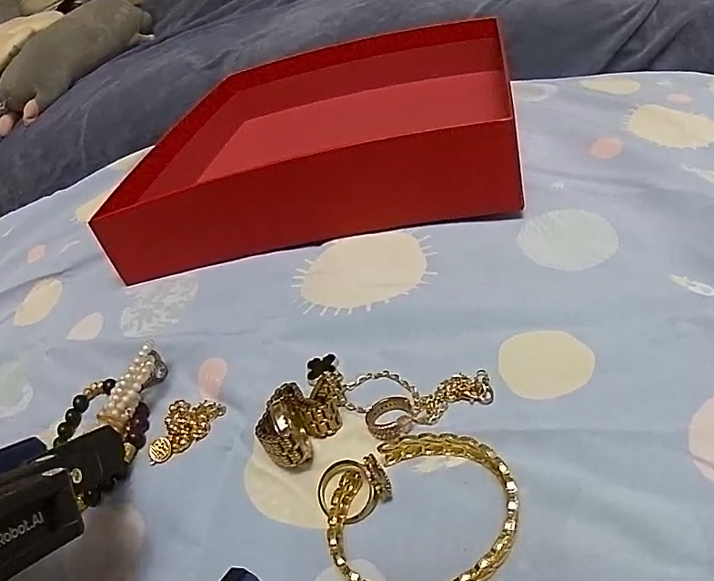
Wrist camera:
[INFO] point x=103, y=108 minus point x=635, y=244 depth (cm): 75
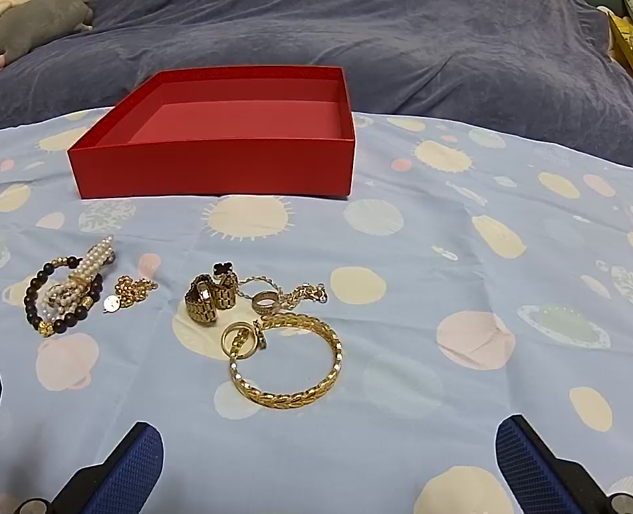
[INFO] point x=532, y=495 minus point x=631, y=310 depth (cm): -17
